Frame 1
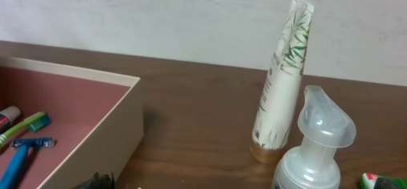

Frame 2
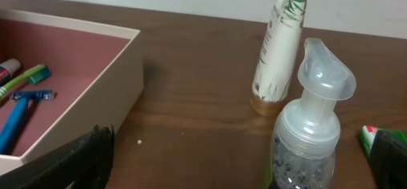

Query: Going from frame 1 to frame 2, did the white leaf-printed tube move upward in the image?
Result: yes
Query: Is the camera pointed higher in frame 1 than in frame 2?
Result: yes
